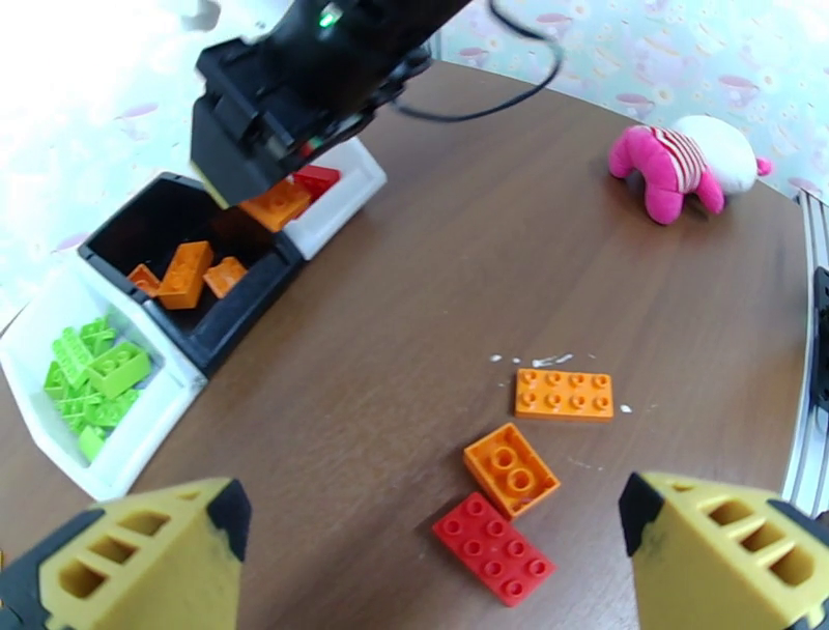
> Which should be considered farther from the gripper's fingertips, the long orange brick located at (x=566, y=394) or the red brick located at (x=493, y=546)?
the long orange brick
> Is the claw currently positioned right of the square orange brick located at (x=511, y=468)?
nope
> If we drive the gripper forward 0.2 meters, do the fingertips stop short of the point where they'd be even with the square orange brick located at (x=511, y=468)?
nope
